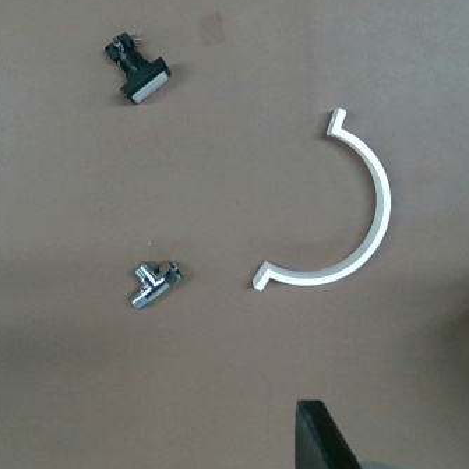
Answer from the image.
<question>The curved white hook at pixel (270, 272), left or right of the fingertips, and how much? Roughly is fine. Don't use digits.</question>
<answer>Right: eleven centimetres.</answer>
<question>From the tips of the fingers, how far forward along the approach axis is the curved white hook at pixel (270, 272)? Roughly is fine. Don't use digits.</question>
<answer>Thirty-seven centimetres.</answer>
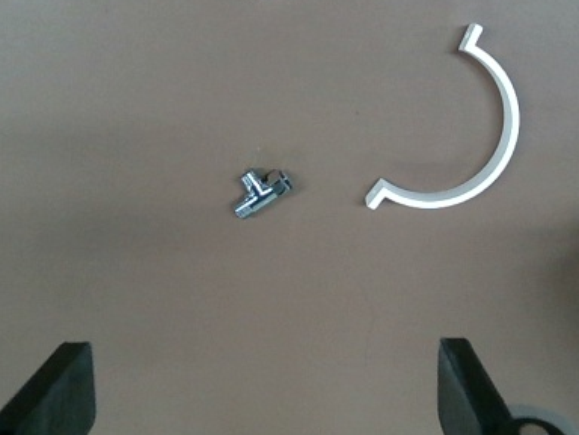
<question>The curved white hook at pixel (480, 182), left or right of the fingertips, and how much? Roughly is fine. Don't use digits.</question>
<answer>Right: seventeen centimetres.</answer>
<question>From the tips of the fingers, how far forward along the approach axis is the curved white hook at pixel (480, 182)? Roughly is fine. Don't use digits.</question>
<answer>Thirty-nine centimetres.</answer>
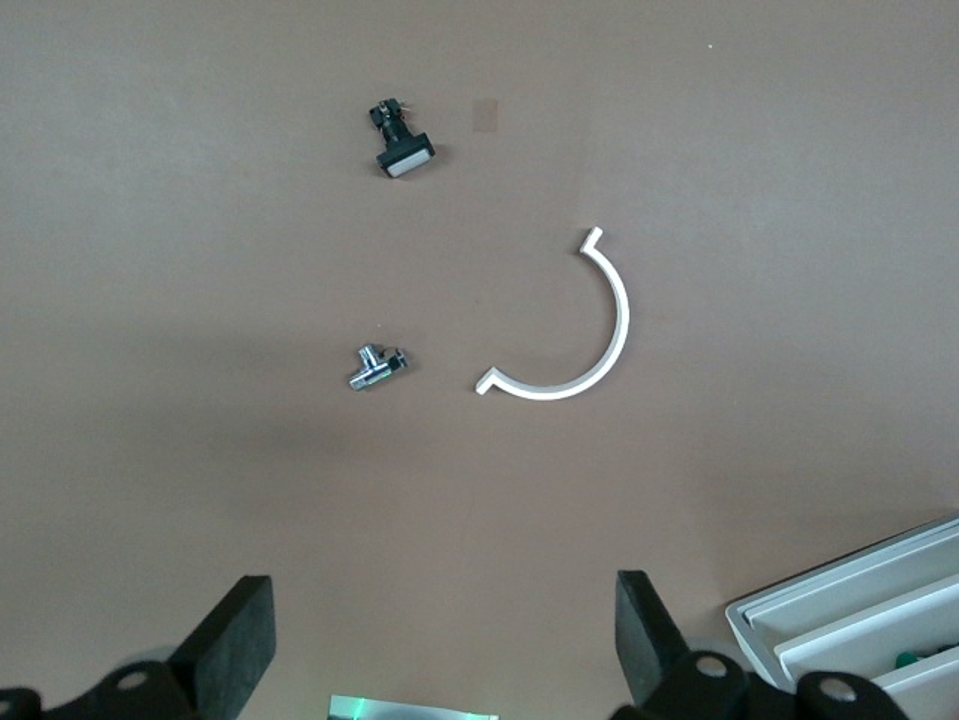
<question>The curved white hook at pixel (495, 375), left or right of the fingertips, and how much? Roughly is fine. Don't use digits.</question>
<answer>Right: two centimetres.</answer>
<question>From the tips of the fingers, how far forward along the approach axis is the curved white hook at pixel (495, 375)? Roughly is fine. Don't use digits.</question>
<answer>Forty-one centimetres.</answer>
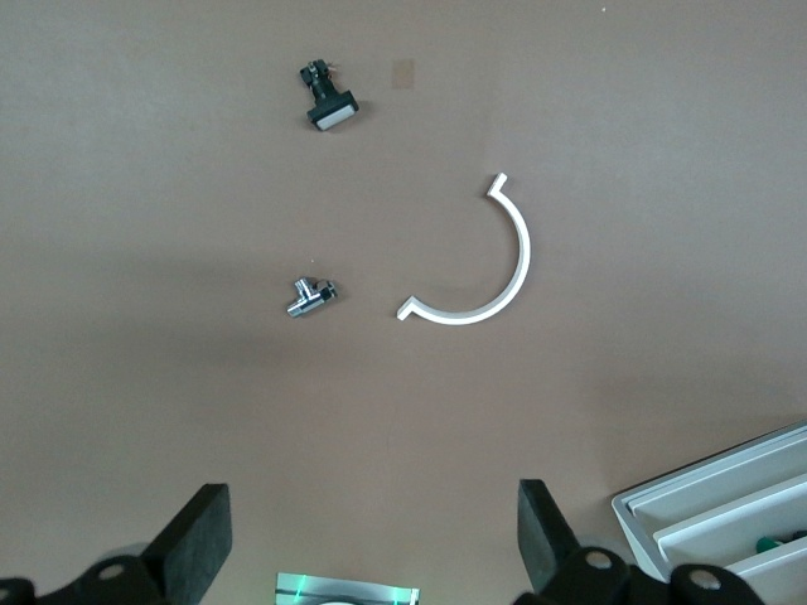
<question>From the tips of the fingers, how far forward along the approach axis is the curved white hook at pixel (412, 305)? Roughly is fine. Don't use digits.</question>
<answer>Thirty-nine centimetres.</answer>
